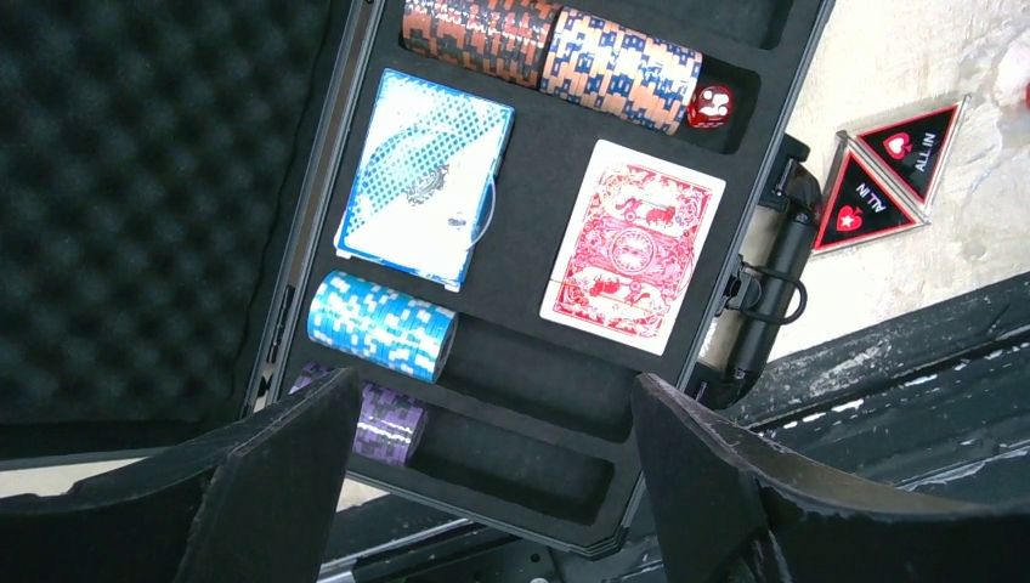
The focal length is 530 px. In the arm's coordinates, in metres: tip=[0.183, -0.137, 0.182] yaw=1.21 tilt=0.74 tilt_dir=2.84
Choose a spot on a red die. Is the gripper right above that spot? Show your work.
Red die: at (709, 108)
Spot straight below the gripper: (518, 317)
Gap right in the picture ≈ 0.094 m
Gap up in the picture ≈ 0.106 m
Picture right, in the arm's axes = (cos(yaw), sin(yaw)) = (cos(1.21), sin(1.21)) = (0.353, 0.936)
Picture up, in the arm's axes = (-sin(yaw), cos(yaw)) = (-0.936, 0.353)
Move = gap right · picture right + gap up · picture up = 0.094 · (0.353, 0.936) + 0.106 · (-0.936, 0.353) = (-0.066, 0.125) m
Target = tip + move = (0.183, -0.137) + (-0.066, 0.125) = (0.117, -0.012) m
Length of the move = √((-0.066)² + 0.125²) = 0.141 m
Lined up (within 0.02 m)? 0.141 ≥ 0.02, so no
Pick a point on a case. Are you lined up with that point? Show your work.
Case: at (173, 292)
Spot straight below the gripper: (518, 317)
Gap right in the picture ≈ -0.168 m
Gap up in the picture ≈ 0.012 m
Picture right, in the arm's axes = (cos(yaw), sin(yaw)) = (cos(1.21), sin(1.21)) = (0.353, 0.936)
Picture up, in the arm's axes = (-sin(yaw), cos(yaw)) = (-0.936, 0.353)
Move = gap right · picture right + gap up · picture up = -0.168 · (0.353, 0.936) + 0.012 · (-0.936, 0.353) = (-0.071, -0.153) m
Target = tip + move = (0.183, -0.137) + (-0.071, -0.153) = (0.112, -0.290) m
Length of the move = √((-0.071)² + (-0.153)²) = 0.169 m
Lined up (within 0.02 m)? 0.169 ≥ 0.02, so no
